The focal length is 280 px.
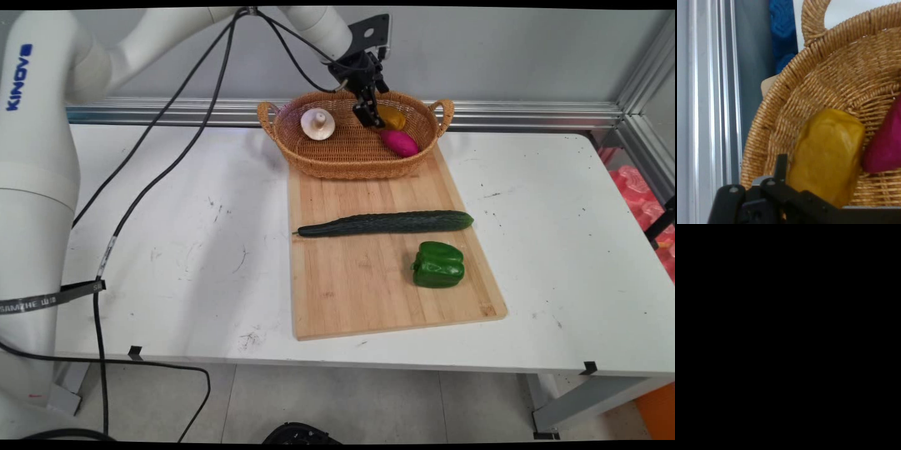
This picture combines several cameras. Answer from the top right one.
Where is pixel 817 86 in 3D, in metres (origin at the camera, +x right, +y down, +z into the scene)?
(0.027, -0.025, 0.265)

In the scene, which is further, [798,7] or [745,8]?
[745,8]

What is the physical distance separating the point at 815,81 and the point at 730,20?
27.6 centimetres

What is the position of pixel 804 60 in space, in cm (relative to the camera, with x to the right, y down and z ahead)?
(1.3, -4.4, 23.9)

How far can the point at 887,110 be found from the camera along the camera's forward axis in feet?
0.869

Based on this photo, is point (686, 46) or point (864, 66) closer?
point (864, 66)

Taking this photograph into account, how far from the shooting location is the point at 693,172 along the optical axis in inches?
15.60

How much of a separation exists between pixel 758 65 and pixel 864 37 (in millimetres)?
465

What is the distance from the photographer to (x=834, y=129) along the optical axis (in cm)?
23.2

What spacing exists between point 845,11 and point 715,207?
0.286 meters

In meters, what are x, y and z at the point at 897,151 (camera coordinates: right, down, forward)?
(0.087, 0.032, 0.223)

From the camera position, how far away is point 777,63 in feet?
2.056

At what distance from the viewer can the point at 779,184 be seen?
0.423 feet

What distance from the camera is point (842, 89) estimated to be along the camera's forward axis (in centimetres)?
27.3

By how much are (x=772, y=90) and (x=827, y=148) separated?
0.068 m

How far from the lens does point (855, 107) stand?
0.275 metres

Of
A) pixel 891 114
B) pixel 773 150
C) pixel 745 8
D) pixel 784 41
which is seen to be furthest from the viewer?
pixel 745 8

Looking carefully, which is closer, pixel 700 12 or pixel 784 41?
pixel 700 12

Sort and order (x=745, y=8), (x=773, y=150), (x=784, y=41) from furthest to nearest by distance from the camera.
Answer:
(x=745, y=8) → (x=784, y=41) → (x=773, y=150)

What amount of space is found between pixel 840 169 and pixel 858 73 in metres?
0.096

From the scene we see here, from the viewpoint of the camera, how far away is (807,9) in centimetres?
21.1

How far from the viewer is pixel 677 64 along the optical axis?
437 millimetres

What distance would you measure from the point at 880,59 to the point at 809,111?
0.082 meters
